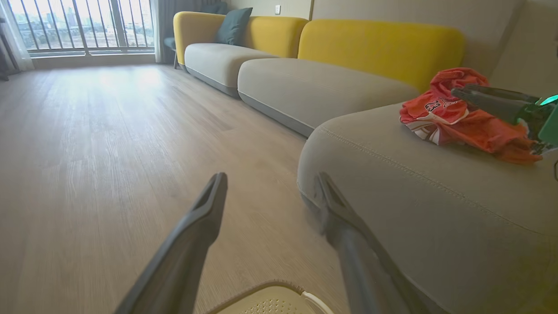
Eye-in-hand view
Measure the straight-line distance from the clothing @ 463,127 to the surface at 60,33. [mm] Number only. 4022
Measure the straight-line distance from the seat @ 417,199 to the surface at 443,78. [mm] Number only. 305
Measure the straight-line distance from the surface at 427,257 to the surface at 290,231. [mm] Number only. 385
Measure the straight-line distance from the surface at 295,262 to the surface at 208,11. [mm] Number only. 3518
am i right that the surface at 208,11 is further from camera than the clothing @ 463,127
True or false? true
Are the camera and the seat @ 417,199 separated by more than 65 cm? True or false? false
